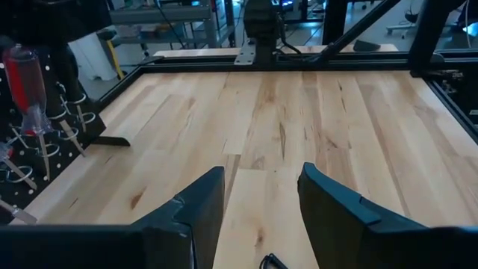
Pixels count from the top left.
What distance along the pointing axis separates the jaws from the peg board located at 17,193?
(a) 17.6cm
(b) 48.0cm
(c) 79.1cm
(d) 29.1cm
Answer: a
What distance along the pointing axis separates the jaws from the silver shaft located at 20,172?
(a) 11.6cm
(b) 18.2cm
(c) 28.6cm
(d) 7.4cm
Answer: b
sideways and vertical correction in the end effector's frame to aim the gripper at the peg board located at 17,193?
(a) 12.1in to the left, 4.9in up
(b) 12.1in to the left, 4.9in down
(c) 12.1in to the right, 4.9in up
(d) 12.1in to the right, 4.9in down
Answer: b
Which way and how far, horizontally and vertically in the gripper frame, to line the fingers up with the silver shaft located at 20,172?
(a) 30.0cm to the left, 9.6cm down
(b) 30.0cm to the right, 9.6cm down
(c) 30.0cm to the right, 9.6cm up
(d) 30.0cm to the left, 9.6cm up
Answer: a
